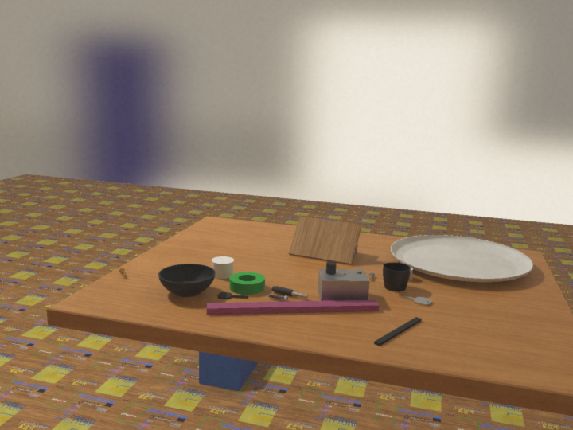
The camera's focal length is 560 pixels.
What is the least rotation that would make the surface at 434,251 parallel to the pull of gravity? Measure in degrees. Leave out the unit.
90
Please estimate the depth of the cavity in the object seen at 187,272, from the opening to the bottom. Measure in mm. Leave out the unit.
26
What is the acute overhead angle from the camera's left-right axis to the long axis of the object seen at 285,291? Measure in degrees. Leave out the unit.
29
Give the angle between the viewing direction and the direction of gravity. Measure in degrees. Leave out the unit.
76
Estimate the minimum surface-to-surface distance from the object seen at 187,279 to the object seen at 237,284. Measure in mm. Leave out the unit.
28
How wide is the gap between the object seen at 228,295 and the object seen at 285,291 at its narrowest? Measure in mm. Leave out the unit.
48
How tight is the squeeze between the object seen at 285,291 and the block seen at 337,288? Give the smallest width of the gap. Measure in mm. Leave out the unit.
21
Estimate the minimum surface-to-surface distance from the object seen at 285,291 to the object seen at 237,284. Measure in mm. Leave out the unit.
16
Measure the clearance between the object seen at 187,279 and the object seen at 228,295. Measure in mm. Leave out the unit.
20
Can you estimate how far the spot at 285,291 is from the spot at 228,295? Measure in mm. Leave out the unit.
97
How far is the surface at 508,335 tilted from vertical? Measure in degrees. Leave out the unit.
90
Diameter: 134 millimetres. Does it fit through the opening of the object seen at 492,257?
yes
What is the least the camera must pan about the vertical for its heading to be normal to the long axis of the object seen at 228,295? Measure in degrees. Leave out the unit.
5
